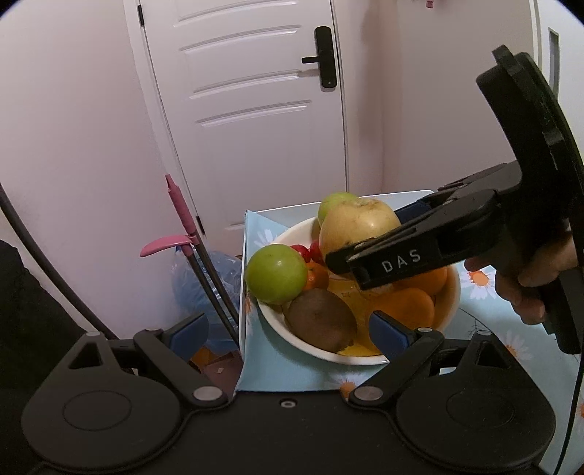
Does the surface at (x=236, y=72) appear deeper in the image than the surface at (x=411, y=40)?
A) Yes
B) No
Answer: A
Less than 100 cm between the lens and the surface at (x=118, y=250)?
A) No
B) Yes
Answer: B
does the surface at (x=192, y=331) sit closer to the lens than the surface at (x=356, y=148) does
A) Yes
B) No
Answer: A
The surface at (x=142, y=259) is less than 50 cm from camera, true?
A) No
B) Yes
Answer: A
